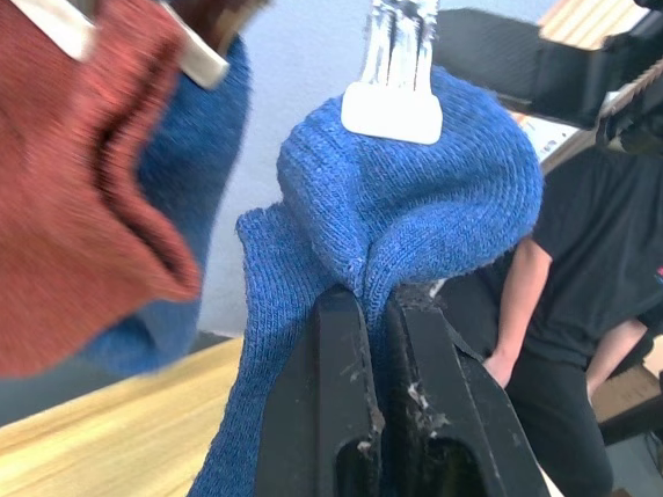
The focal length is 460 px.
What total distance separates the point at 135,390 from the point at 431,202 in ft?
0.688

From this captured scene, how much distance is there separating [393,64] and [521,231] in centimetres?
4.7

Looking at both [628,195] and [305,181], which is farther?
[628,195]

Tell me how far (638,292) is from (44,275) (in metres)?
1.120

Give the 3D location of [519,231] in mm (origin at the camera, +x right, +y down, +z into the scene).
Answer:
(39, -4, 95)

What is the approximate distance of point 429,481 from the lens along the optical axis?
6.1 centimetres

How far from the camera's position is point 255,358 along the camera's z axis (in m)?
0.098

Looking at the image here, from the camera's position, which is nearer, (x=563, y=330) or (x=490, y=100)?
(x=490, y=100)

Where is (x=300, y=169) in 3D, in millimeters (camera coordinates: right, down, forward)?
(-7, -17, 98)

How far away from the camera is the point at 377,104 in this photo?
100 mm

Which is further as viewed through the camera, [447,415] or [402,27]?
[402,27]

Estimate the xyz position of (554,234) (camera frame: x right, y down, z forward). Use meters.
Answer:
(0.470, -0.030, 0.954)

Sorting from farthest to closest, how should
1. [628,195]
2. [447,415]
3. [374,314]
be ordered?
[628,195], [374,314], [447,415]

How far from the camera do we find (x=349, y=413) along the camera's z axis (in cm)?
6.1

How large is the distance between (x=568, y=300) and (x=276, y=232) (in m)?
1.004

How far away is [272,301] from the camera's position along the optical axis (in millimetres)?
99

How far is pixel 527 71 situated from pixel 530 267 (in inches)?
35.59

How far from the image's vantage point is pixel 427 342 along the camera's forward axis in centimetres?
7.1

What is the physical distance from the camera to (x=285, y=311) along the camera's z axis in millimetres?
98

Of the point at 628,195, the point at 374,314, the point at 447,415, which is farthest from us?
the point at 628,195

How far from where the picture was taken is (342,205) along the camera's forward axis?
95mm

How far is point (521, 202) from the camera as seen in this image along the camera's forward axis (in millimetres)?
95

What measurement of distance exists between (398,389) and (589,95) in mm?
115
